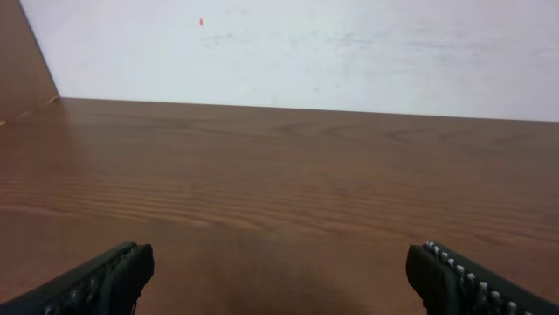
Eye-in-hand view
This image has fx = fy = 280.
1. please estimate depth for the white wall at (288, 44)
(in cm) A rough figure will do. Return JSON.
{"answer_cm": 55}
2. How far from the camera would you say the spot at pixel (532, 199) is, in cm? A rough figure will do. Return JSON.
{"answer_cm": 38}
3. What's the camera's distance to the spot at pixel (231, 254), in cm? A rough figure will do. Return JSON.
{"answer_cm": 30}
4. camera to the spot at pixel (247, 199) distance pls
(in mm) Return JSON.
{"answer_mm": 367}
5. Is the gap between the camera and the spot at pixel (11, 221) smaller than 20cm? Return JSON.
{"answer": false}
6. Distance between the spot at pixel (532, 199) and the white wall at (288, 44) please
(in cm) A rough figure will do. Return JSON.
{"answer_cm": 46}
